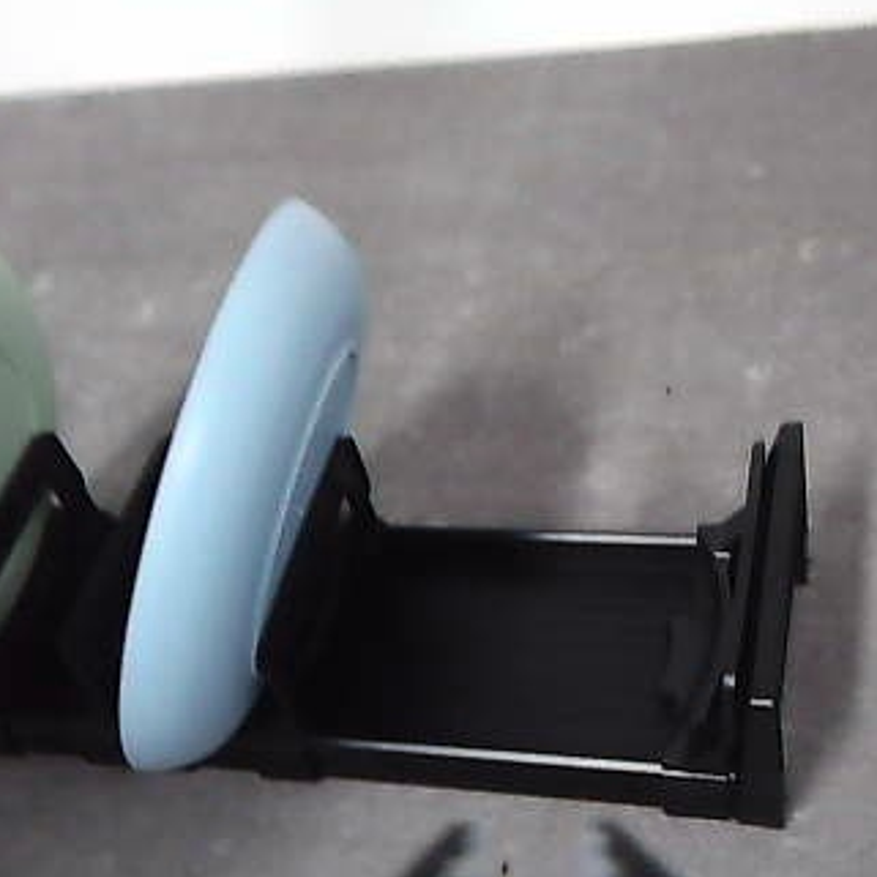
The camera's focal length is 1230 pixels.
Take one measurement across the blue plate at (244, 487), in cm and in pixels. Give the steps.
Physical span ≈ 18.1 cm
Edges: (146, 769), (330, 223)
Apparent span = √((330 − 146)² + (769 − 223)²) = 576 px
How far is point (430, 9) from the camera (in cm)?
74.3
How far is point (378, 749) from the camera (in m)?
0.448
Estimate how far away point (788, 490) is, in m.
0.411
